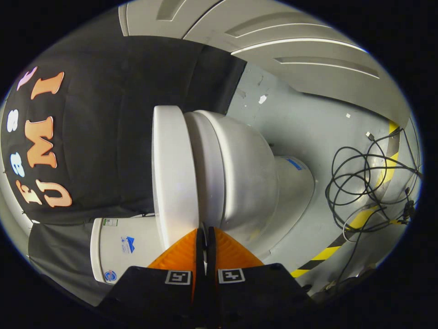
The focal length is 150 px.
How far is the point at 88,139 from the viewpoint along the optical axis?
71.1cm

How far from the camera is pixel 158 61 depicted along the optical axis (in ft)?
2.204

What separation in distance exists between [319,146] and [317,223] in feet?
0.909

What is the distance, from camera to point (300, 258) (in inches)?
12.92

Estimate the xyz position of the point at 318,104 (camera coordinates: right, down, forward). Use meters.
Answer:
(0.360, -0.242, 0.384)

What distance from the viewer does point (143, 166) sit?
1126mm

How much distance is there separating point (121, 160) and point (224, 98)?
1029 millimetres

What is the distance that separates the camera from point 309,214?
1.241ft

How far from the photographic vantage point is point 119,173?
1.028 m

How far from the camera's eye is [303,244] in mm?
350

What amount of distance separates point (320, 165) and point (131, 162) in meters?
1.212

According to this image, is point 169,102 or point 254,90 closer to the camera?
point 254,90

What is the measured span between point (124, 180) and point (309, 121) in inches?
53.90

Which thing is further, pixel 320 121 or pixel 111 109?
pixel 111 109

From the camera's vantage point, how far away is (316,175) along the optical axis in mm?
394

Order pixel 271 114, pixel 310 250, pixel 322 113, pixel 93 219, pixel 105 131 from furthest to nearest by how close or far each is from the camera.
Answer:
pixel 93 219 → pixel 105 131 → pixel 271 114 → pixel 322 113 → pixel 310 250

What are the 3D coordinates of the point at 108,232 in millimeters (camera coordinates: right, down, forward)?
(-454, 329, 417)
